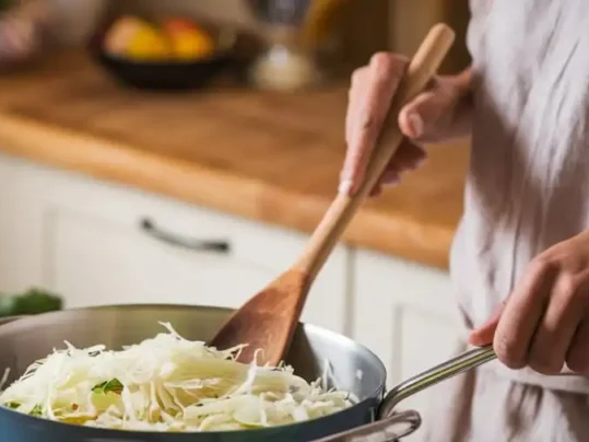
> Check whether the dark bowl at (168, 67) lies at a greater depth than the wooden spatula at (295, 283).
yes
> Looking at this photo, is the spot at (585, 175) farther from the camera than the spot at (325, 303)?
no
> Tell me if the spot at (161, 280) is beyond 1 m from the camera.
yes
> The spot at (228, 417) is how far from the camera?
approx. 1.36 m
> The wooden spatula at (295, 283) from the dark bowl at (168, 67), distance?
approx. 1.36 m
